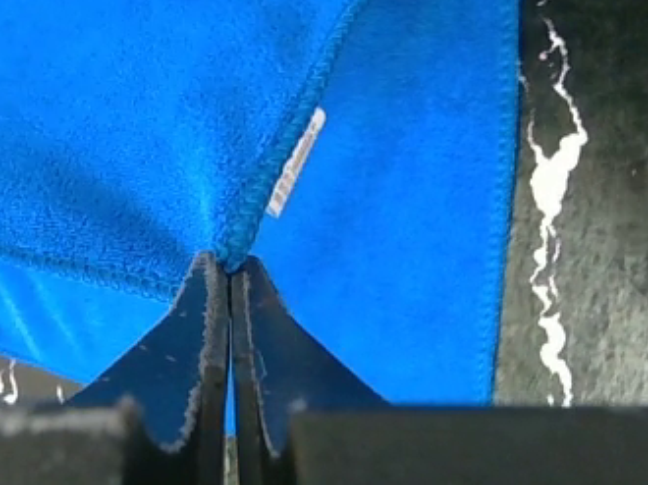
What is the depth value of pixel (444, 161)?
27 centimeters
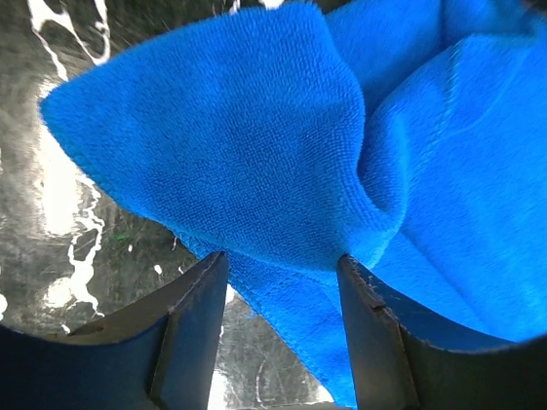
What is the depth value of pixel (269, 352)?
19 centimeters
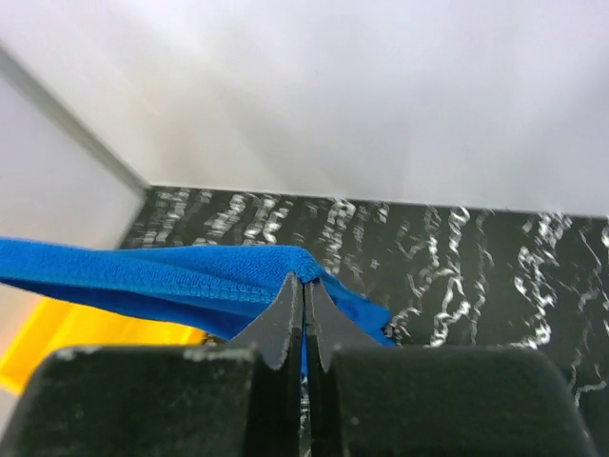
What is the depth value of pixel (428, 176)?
62 centimeters
